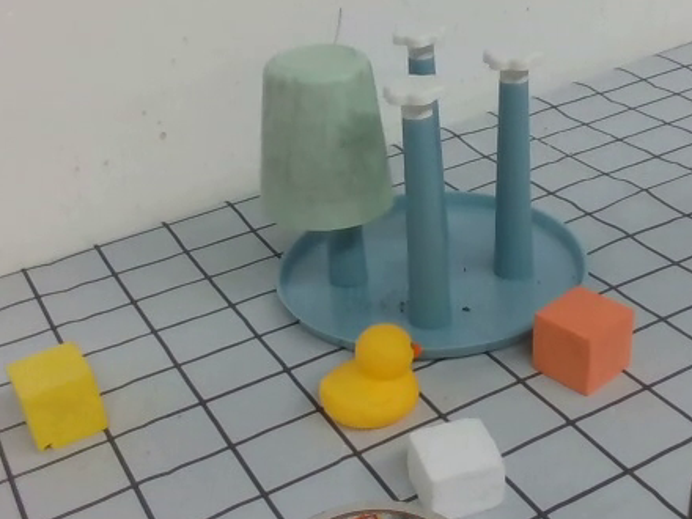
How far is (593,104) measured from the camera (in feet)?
2.78

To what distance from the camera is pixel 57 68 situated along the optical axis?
2.117 feet

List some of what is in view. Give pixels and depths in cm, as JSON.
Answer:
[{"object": "cup", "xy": [323, 136], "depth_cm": 53.4}]

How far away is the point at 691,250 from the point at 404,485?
0.28 m

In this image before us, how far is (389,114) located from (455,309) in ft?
0.91

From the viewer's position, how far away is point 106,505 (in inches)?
17.97

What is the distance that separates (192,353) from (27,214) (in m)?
0.19

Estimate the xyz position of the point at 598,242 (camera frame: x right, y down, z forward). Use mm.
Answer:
(167, -11, 628)

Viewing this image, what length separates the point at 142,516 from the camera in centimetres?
44.7

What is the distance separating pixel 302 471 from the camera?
46.3 centimetres

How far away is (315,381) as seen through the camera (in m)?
0.53

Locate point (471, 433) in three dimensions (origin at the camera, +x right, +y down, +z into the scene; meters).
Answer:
(0.056, 0.079, 0.427)

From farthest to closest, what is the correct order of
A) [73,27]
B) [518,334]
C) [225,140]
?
[225,140], [73,27], [518,334]

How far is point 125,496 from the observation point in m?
0.46

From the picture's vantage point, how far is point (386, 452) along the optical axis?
1.534 feet

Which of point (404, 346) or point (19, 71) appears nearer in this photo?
point (404, 346)

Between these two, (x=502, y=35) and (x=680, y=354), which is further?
(x=502, y=35)

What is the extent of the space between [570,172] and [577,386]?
0.28 meters
